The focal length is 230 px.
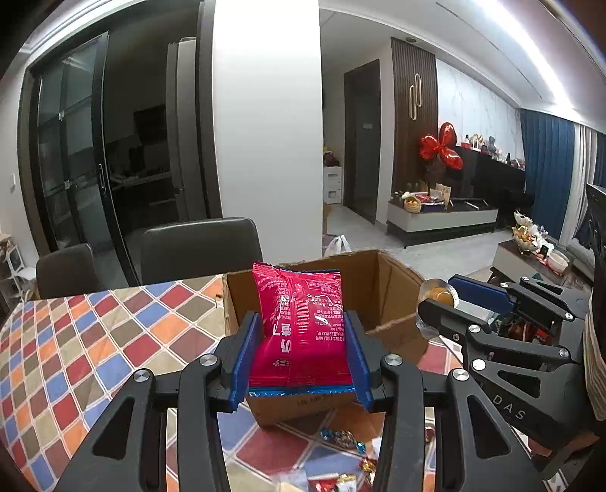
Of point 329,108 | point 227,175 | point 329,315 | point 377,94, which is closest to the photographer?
point 329,315

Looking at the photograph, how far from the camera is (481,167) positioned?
7.587 feet

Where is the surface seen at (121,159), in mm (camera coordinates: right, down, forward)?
(-2602, -1433, 2420)

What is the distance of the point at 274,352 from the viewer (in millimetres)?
100

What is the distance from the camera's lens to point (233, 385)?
0.227 ft

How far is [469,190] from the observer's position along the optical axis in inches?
96.75

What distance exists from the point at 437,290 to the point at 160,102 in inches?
141.97

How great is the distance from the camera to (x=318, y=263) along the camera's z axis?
31.7cm

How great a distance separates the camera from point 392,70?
5.478 ft

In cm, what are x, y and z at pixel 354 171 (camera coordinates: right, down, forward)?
(80.5, -126.9, 321.4)

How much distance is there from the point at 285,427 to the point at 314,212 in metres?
1.26

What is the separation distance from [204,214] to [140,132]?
8.125 ft

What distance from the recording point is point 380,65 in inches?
71.40

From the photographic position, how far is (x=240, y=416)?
25.2 cm

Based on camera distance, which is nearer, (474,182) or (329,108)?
(474,182)

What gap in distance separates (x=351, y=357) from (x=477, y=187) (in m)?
3.58

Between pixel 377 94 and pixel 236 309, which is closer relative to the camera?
pixel 236 309

